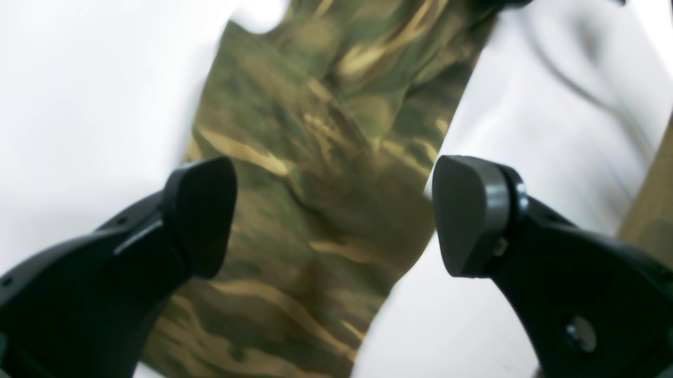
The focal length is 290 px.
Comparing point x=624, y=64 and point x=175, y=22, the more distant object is point x=624, y=64.
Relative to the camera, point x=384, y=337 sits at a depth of 8.3 in.
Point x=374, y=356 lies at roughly 8.3 in from the camera.
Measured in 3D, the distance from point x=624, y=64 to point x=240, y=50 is 12.3 in.
